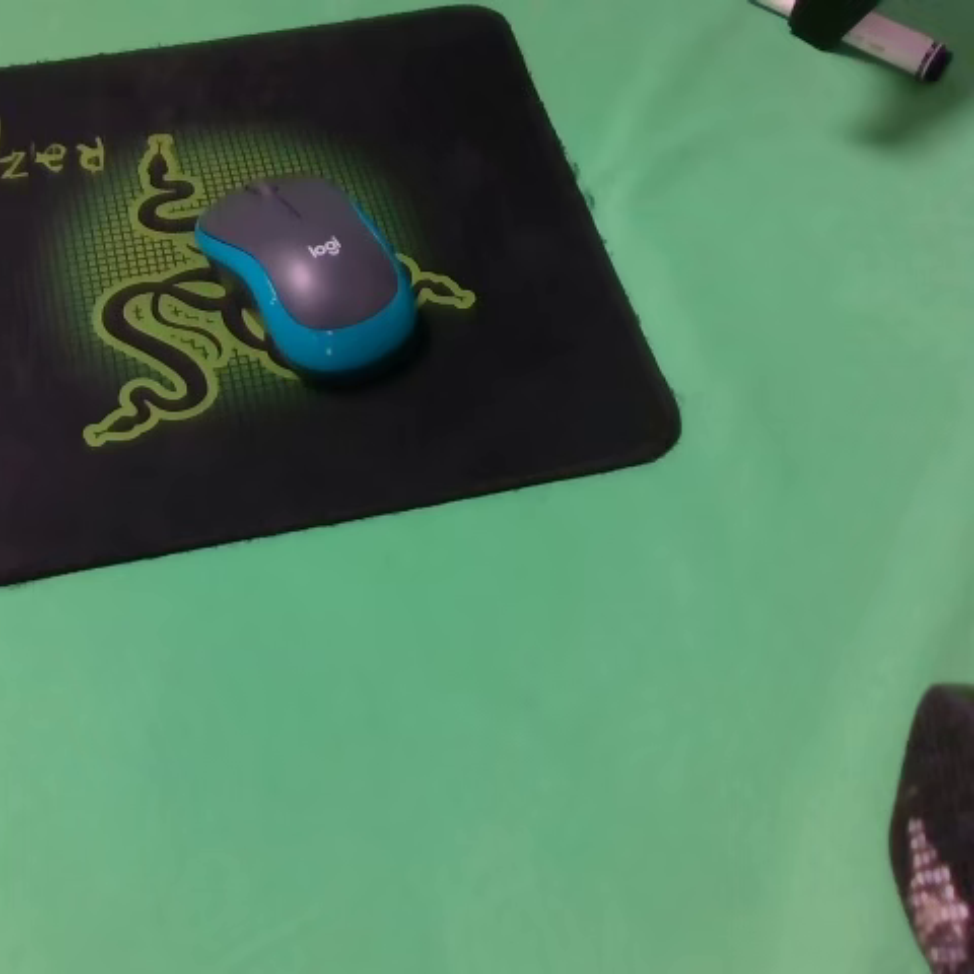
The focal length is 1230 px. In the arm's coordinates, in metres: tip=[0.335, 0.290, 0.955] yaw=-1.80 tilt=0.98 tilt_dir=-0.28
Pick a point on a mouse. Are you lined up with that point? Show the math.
Mouse: pixel (309, 274)
Where the gripper would land if lowered straight down: below the image
Gap right in the image ≈ 0.004 m
Gap up in the image ≈ 0.246 m
Image right, in the arm's axes = (cos(yaw), sin(yaw)) = (cos(-1.80), sin(-1.80)) = (-0.227, -0.974)
Image up, in the arm's axes = (-sin(yaw), cos(yaw)) = (0.974, -0.227)
Move = gap right × image right + gap up × image up = 0.004 × (-0.227, -0.974) + 0.246 × (0.974, -0.227) = (0.239, -0.060) m
Goal = tip + move = (0.335, 0.290) + (0.239, -0.060) = (0.574, 0.230) m
Length of the move = √(0.239² + (-0.060)²) = 0.246 m
Lined up (within 0.02 m)? 0.246 ≥ 0.02, so no
